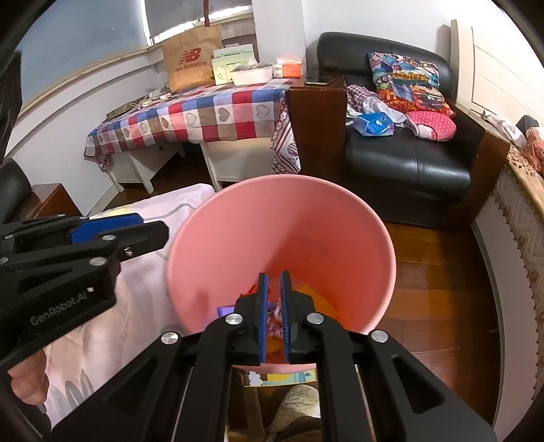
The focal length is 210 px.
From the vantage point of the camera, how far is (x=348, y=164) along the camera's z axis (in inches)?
25.53

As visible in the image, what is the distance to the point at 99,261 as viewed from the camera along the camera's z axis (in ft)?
0.189

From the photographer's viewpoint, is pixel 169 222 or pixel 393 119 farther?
pixel 393 119

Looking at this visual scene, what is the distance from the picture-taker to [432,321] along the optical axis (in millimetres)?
521

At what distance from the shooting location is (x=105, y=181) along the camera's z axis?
1143 mm

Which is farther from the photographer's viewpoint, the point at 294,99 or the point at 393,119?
the point at 393,119

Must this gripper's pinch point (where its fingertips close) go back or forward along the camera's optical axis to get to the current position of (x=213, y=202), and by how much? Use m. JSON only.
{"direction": "forward", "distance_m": 0.117}

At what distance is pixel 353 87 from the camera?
71.2cm

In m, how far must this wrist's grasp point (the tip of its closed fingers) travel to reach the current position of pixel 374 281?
0.116

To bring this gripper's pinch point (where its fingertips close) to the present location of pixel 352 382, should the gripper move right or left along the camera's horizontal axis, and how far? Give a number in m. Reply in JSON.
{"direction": "right", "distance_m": 0.022}

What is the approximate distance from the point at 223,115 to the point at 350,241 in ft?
2.216

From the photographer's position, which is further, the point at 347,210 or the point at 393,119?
the point at 393,119

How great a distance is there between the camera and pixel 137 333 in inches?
6.70

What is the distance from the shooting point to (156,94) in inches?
39.95

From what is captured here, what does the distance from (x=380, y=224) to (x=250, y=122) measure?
26.01 inches

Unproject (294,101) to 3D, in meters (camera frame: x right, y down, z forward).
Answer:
(0.067, -0.380, 0.566)

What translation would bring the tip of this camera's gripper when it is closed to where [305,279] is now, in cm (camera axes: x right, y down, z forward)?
(5.7, 6.2, 23.1)

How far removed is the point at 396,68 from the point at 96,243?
113.7cm

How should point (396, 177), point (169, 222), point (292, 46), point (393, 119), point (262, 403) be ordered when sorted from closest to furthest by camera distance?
point (169, 222) < point (262, 403) < point (396, 177) < point (393, 119) < point (292, 46)

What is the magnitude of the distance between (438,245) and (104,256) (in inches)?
41.30

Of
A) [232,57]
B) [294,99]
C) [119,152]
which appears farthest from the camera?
[119,152]

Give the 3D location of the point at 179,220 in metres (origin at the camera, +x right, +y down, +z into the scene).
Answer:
(-0.127, -0.006, 0.266)

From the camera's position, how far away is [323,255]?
31.9 cm

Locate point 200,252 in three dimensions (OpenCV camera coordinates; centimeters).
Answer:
(-8.6, 3.3, 23.8)

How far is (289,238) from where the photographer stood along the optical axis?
1.100ft

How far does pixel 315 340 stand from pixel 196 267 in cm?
18.7

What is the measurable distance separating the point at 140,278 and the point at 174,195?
5.44 inches
